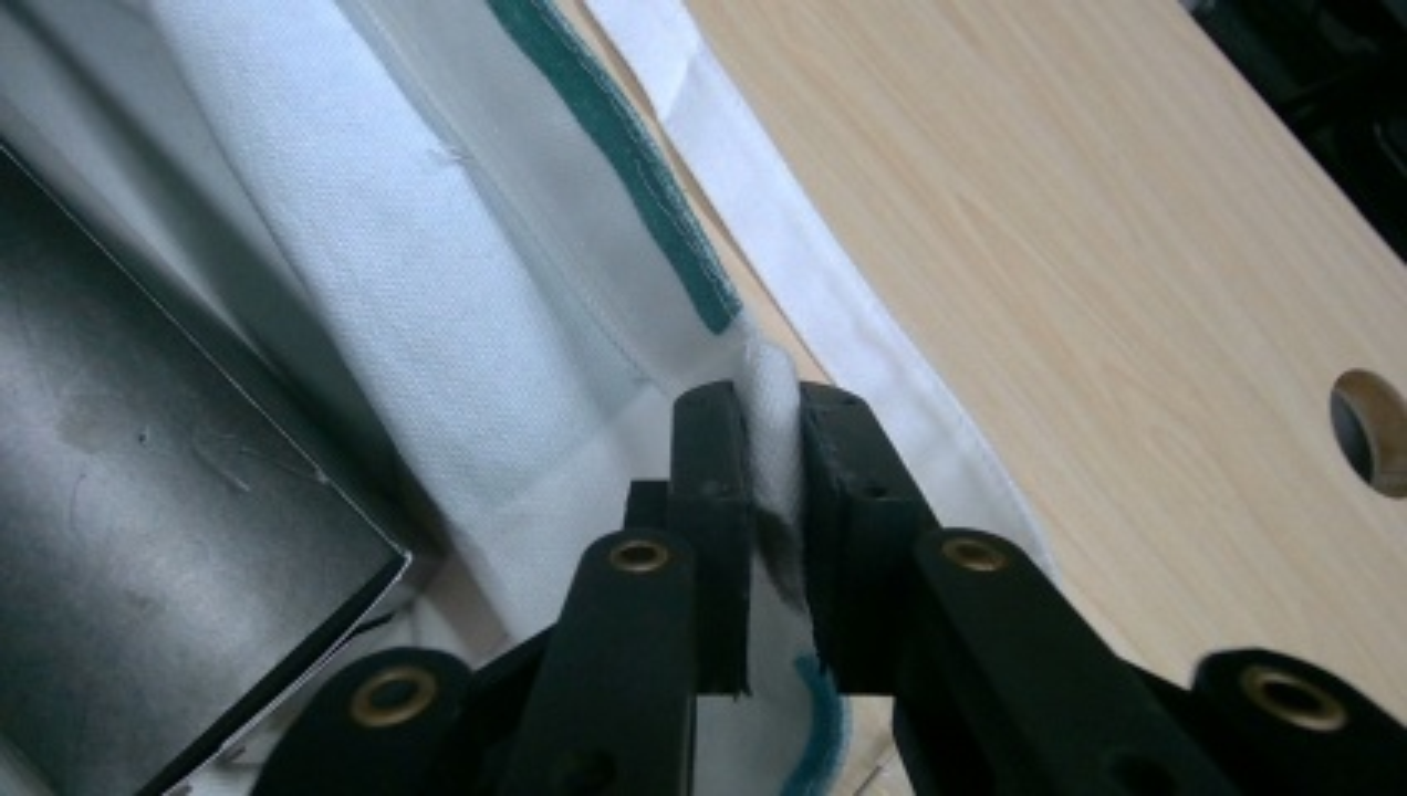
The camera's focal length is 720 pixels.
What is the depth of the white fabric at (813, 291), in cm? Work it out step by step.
True size ≈ 2.5 cm
Opposite edges: (783, 313), (851, 265)
Size in pixels = √((851 − 783)² + (313 − 265)²) = 83 px
Depth = focal length × true size / size in pixels = 720 × 2.5 / 83 = 21.7 cm
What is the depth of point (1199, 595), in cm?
22.0
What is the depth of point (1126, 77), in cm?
27.5
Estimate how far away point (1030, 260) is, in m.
0.236
